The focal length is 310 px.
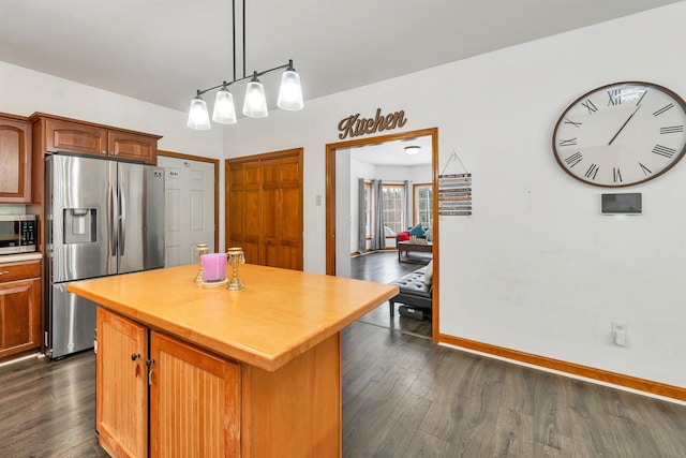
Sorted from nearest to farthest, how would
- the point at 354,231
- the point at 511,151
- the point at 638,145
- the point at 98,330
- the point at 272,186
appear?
the point at 98,330
the point at 638,145
the point at 511,151
the point at 272,186
the point at 354,231

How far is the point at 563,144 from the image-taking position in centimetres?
238

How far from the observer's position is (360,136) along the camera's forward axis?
3.38 meters

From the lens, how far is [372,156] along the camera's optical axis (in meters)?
8.13

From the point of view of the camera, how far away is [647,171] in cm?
212

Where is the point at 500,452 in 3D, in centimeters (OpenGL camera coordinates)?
(83, -118, -163)

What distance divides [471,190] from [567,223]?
766 millimetres

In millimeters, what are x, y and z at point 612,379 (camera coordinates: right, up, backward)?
(1953, -1087, -2242)

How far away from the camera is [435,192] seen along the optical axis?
2963mm

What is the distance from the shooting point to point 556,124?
239 cm

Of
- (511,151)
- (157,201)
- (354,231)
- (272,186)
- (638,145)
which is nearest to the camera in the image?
(638,145)

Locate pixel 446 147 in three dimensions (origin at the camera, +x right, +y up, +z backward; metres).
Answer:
(0.97, 0.76, -2.89)

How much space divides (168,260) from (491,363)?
3.92 metres

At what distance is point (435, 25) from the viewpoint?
2.31 m

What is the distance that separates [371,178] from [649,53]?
7423mm

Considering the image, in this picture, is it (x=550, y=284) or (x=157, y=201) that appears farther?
(x=157, y=201)

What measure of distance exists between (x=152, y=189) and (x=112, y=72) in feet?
3.80

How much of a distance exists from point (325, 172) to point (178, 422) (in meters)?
2.88

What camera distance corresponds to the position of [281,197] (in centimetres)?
409

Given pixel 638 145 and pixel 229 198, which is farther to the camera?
pixel 229 198

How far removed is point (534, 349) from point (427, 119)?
221 centimetres

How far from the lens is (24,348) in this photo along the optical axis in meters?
2.60

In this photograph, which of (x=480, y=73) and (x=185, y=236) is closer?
(x=480, y=73)
